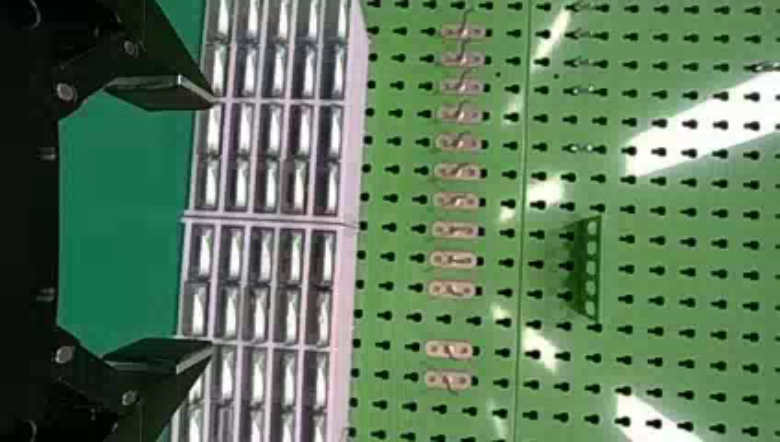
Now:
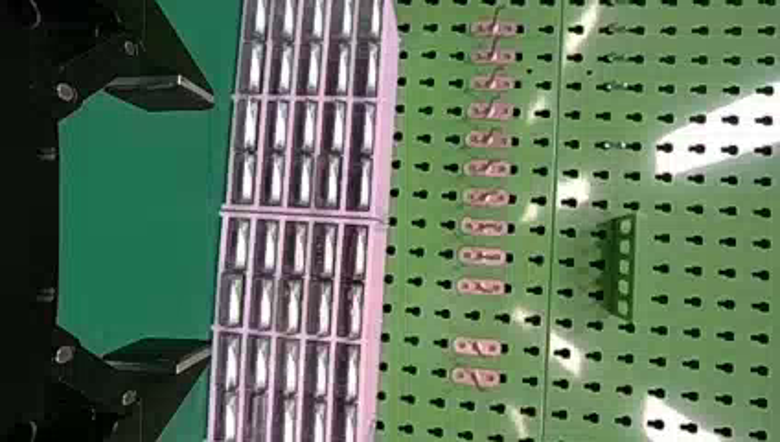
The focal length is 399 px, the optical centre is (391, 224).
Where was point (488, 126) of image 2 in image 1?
[458, 129]
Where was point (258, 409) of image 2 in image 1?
[224, 422]
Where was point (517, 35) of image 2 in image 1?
[486, 39]
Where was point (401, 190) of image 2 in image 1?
[372, 194]
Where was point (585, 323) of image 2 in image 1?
[555, 323]
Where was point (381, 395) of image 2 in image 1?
[353, 401]
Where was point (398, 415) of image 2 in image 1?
[370, 421]
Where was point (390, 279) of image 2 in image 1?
[361, 284]
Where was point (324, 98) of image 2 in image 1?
[290, 101]
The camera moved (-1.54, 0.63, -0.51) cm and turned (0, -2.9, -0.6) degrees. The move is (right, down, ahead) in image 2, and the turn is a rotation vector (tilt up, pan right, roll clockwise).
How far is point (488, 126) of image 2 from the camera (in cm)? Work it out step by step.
Match in image 1: (458, 129)
Lens distortion: small
With the camera's turn undone = (458, 129) rotated by (0, 2.9, 0.6) degrees = (480, 129)
Disparity in x = 480 - 488 = -8 px, too small to triangulate
Depth by eye ≈ 68.1 cm
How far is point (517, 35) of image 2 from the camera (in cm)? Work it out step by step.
Match in image 1: (486, 39)
Lens distortion: small
With the camera's turn undone = (486, 39) rotated by (0, 2.9, 0.6) degrees = (510, 38)
Disparity in x = 510 - 517 = -7 px, too small to triangulate
Depth by eye ≈ 68.5 cm
